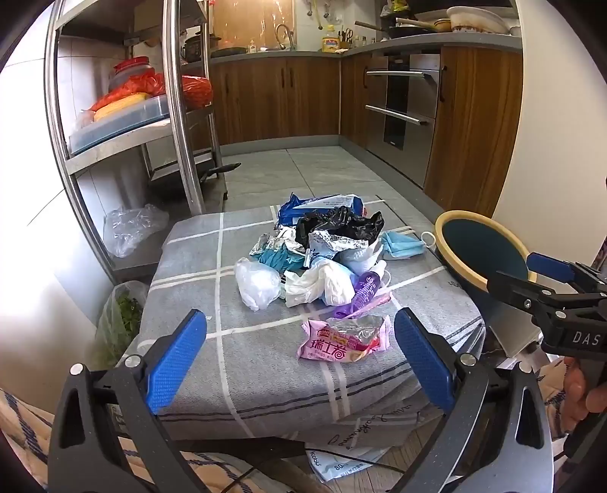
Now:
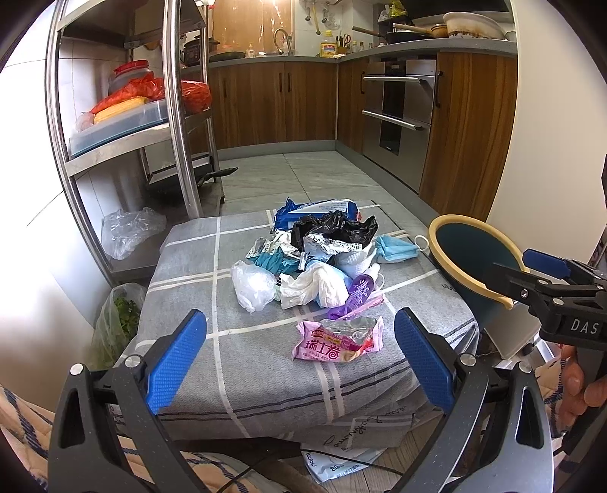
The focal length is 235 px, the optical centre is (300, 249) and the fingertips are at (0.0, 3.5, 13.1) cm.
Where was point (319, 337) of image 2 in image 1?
[325, 336]
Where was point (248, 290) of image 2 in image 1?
[252, 288]
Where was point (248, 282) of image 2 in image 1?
[252, 280]
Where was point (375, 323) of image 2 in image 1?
[382, 322]
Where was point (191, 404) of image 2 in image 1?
[194, 404]
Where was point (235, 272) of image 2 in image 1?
[238, 269]
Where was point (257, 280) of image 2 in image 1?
[261, 278]
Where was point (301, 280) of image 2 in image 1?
[306, 278]
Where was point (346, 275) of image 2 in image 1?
[352, 272]
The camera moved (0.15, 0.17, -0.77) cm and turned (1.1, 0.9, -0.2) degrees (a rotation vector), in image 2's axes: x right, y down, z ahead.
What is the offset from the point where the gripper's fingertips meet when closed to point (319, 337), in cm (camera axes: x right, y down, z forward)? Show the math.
Match in image 1: (325, 336)
Lens distortion: small
Corrected for the turn = (325, 336) rotated by (-1.1, -0.9, 0.2) degrees = (321, 341)
Shift in y = 341 - 337 = 4 px, too small to triangulate
Estimated depth ≈ 24.5 cm
Right of the camera ≈ 2.1 cm
Down from the camera ≈ 9.7 cm
Offset = (right, down, depth) - fingertips = (2.1, 9.7, 24.5) - (0.0, 3.5, 13.1) = (2.1, 6.2, 11.4) cm
Between the fingers? no
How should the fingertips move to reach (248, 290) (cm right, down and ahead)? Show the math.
Match in image 1: (252, 288)
Lens distortion: small
Corrected for the turn = (252, 288) rotated by (-1.1, -0.9, 0.2) degrees = (248, 293)
Shift in y = 293 - 290 = 3 px, too small to triangulate
Estimated depth ≈ 29.3 cm
Right of the camera ≈ -6.7 cm
Down from the camera ≈ 5.3 cm
Offset = (right, down, depth) - fingertips = (-6.7, 5.3, 29.3) - (0.0, 3.5, 13.1) = (-6.7, 1.8, 16.2) cm
Between the fingers? no
